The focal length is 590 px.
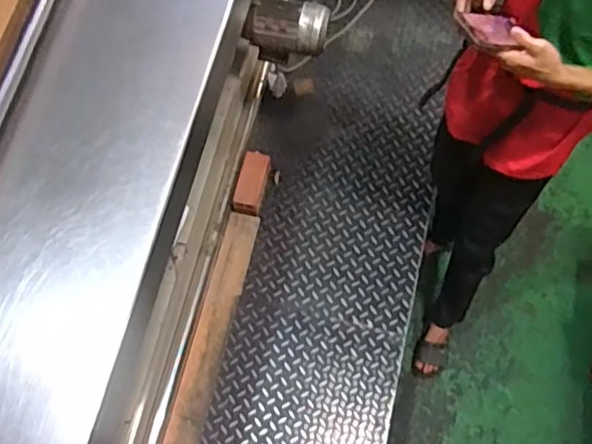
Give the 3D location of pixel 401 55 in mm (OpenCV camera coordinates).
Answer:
(345, -540, 2090)

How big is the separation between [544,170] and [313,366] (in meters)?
0.746

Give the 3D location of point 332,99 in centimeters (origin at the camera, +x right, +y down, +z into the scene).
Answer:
(11.0, -37.9, 196.6)

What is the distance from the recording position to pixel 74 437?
0.772m

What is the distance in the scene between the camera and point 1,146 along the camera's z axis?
0.963 metres

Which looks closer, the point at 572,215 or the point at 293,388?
the point at 293,388

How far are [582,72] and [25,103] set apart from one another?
0.960 meters

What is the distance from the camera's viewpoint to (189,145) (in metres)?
0.994

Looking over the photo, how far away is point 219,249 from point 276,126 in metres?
0.464

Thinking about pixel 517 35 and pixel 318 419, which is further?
pixel 318 419

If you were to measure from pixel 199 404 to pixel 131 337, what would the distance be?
721mm

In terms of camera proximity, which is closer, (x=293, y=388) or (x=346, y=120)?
(x=293, y=388)

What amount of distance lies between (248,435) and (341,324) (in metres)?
0.406

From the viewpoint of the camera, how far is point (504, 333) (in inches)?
82.38

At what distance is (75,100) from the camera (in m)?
1.007

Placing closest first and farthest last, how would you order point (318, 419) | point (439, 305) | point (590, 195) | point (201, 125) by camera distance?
point (201, 125) → point (318, 419) → point (439, 305) → point (590, 195)

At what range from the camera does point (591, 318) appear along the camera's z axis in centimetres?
222.6

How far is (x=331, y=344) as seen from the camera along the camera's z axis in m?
1.635

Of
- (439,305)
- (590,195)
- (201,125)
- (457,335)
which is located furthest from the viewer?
(590,195)

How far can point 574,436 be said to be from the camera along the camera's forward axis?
196.9 cm

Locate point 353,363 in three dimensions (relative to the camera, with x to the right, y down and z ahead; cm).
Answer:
(15.9, 39.7, 161.9)

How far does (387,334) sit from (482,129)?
0.615 meters

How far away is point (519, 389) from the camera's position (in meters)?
2.157
